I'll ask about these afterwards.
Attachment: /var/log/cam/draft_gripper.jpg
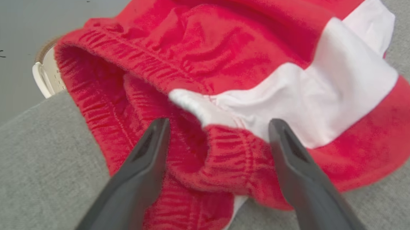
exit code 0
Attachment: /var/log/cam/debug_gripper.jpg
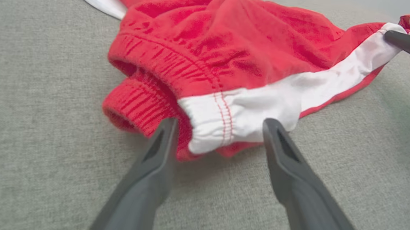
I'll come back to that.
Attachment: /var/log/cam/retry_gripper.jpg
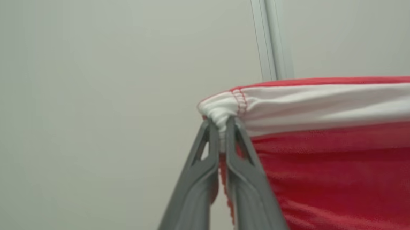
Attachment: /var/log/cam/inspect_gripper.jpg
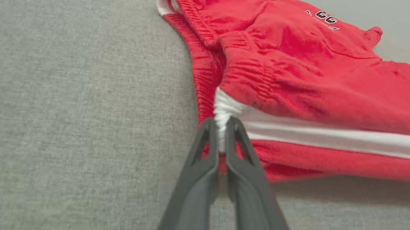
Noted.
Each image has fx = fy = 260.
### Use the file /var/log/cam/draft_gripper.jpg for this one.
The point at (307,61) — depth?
Measured from the camera, the point at (307,61) is 12.7cm away.

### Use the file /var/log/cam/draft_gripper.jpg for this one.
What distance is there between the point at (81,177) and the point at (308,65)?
The distance from the point at (81,177) to the point at (308,65) is 13.8cm.

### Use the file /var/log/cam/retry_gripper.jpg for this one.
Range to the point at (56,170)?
The scene depth at the point at (56,170) is 47.5cm.

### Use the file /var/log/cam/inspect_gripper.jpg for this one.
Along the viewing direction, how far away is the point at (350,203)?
The estimated depth of the point at (350,203) from the camera is 15.5cm.

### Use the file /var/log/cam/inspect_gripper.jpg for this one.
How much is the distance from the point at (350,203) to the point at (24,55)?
The point at (24,55) lies at a distance from the point at (350,203) of about 22.3cm.

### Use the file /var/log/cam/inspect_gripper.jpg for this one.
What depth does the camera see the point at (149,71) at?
From where the picture was taken, the point at (149,71) is about 18.5cm away.

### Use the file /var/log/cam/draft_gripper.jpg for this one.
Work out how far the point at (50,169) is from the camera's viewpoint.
From where the picture was taken, the point at (50,169) is about 16.0cm away.

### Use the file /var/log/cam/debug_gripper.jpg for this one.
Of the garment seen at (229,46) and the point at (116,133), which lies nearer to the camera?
Comparing the garment seen at (229,46) and the point at (116,133), the smaller distance from the camera belongs to the garment seen at (229,46).

